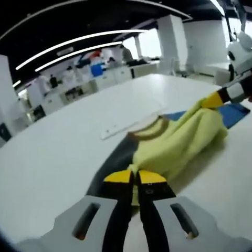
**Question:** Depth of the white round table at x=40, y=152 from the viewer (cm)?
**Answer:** Approximately 33.9cm.

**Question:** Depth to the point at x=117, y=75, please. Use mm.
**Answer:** Roughly 2139mm.

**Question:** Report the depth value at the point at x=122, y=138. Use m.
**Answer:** Maybe 0.315m.

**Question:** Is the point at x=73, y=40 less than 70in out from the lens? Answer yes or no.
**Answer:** no

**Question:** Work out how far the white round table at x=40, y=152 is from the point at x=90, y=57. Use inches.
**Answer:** Around 235.9in, point to point.

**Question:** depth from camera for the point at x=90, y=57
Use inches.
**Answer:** About 189.6in from the camera.

